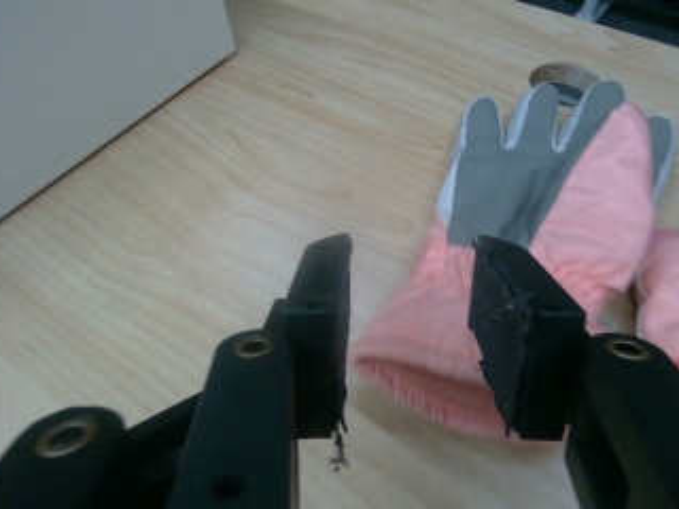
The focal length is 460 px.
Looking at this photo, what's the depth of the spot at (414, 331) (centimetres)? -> 16.9 centimetres
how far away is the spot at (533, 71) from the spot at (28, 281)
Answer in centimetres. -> 33.9 centimetres
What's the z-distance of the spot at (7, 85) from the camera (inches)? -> 9.4 inches
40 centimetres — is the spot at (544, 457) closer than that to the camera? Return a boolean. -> true
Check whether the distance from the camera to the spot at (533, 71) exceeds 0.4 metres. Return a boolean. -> false
